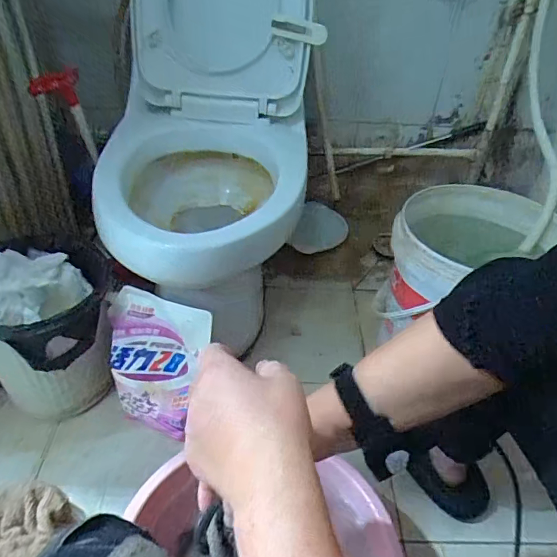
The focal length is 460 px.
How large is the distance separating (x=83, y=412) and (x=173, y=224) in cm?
43.7

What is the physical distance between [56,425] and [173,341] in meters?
0.263

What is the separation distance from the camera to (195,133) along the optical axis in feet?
3.302

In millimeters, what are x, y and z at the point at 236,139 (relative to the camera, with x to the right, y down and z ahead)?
(-95, -314, 1030)

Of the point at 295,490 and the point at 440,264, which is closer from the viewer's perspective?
the point at 295,490

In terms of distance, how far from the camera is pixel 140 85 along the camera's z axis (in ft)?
3.050

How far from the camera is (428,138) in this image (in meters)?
1.236

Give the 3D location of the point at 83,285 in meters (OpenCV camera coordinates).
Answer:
(-0.356, 0.013, 0.830)

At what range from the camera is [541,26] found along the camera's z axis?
3.049 ft

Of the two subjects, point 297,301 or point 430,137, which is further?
point 430,137

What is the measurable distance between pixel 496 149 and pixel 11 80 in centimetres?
114.2

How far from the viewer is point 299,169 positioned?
117.7 cm

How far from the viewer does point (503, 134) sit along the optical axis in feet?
3.848

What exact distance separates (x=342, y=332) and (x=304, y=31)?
2.128 ft

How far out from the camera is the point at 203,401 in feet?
0.942

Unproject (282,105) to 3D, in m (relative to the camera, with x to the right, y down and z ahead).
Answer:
(0.008, -0.364, 0.959)

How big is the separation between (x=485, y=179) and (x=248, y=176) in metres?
0.710

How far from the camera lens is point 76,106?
3.013 feet

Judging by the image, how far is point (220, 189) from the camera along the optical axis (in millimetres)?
1017

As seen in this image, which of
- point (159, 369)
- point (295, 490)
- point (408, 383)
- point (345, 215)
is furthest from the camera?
point (345, 215)

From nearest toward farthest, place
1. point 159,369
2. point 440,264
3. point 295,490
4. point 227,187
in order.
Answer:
1. point 295,490
2. point 440,264
3. point 159,369
4. point 227,187

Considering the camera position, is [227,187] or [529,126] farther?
[529,126]

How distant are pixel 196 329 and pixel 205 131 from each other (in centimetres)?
49.6
